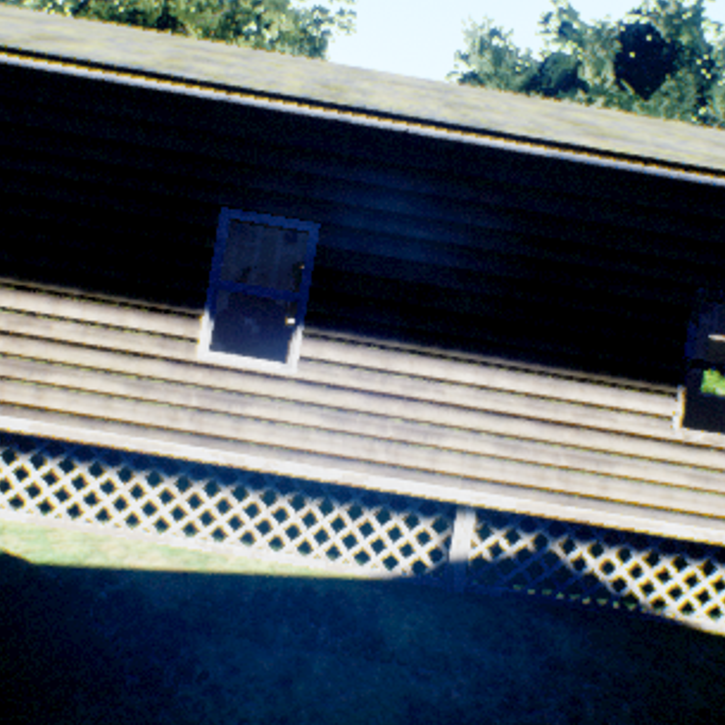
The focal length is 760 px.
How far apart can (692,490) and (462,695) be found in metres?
4.79

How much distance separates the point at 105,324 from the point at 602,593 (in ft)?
20.5

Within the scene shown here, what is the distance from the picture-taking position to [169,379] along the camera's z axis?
25.9 feet

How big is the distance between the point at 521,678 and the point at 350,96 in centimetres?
543

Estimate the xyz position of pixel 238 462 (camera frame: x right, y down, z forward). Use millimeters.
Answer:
(-1251, 996, 7868)

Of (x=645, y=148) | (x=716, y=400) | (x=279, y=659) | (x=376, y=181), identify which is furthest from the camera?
(x=716, y=400)

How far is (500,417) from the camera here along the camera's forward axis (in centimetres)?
799

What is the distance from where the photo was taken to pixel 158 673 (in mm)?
4006

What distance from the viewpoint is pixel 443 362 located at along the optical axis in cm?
793

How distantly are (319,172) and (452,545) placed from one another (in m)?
4.12

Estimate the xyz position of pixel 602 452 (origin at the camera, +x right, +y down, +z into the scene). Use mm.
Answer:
(2521, 924, 8032)

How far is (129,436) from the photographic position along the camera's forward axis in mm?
7924

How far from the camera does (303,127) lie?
7.61 meters

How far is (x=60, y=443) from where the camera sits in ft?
26.4

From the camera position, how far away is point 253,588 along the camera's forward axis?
24.1ft

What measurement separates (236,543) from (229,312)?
10.3 meters

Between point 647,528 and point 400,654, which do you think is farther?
point 647,528

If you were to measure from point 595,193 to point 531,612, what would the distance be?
14.3 feet

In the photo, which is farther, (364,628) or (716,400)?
(716,400)

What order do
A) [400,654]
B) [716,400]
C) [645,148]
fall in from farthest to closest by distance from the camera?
[716,400] > [645,148] > [400,654]

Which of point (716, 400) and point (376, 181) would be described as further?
point (716, 400)

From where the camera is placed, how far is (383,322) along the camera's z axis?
788cm

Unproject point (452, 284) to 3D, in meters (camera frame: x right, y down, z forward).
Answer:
(0.95, -0.83, 7.86)
